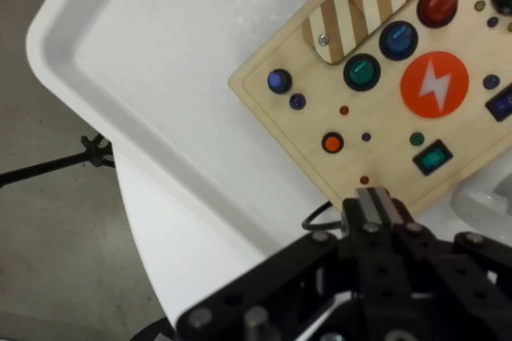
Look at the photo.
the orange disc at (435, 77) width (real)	3.8 cm.
